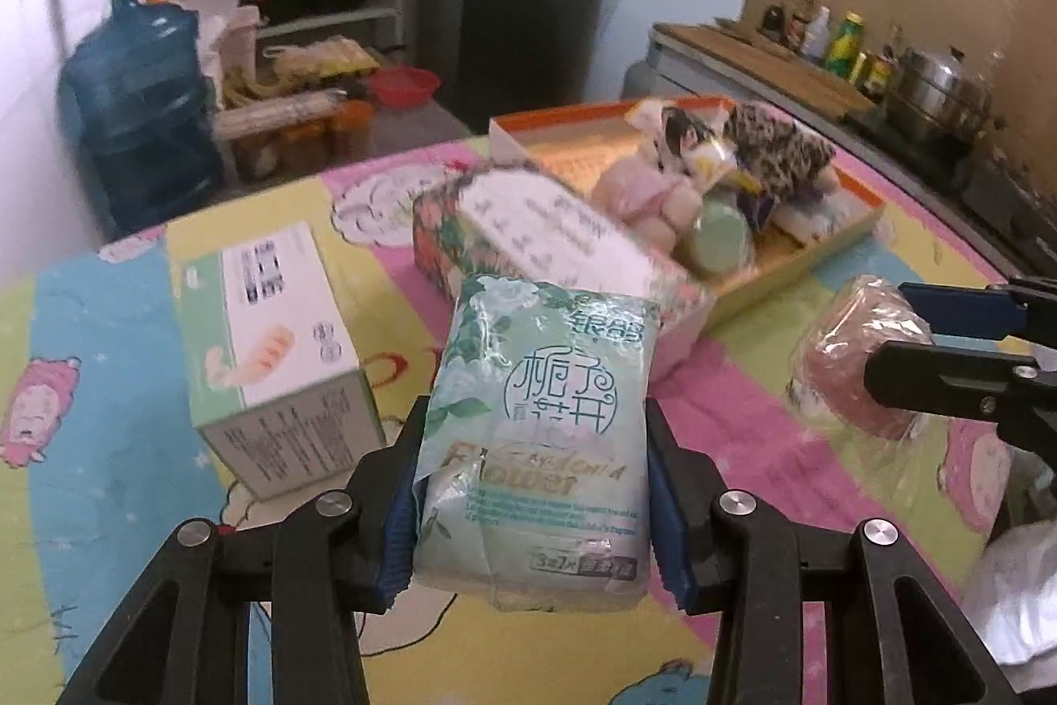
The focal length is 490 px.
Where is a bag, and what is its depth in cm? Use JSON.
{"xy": [861, 358], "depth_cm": 11.8}
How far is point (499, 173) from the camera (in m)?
0.27
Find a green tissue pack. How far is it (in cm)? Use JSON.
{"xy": [543, 438], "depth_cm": 9.7}
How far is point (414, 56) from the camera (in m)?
2.13
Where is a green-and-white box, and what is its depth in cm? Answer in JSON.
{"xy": [272, 342], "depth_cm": 15.6}
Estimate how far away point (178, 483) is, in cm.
16.7
